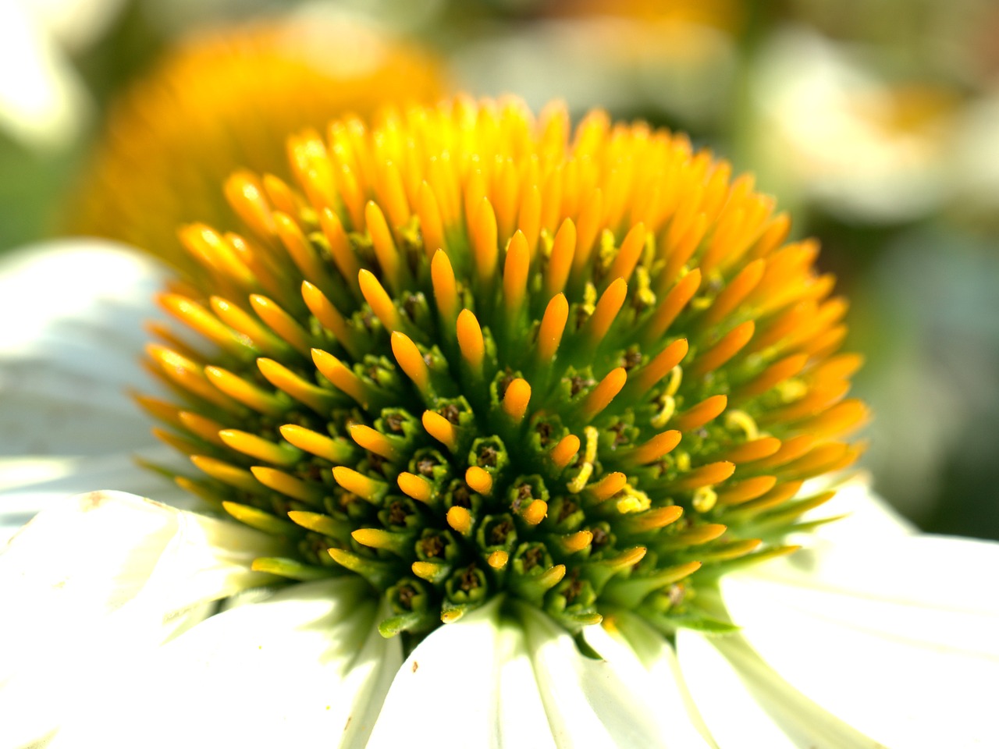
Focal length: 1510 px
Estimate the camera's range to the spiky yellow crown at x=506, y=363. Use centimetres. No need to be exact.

7 centimetres

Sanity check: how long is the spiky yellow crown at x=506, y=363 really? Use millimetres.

34 millimetres

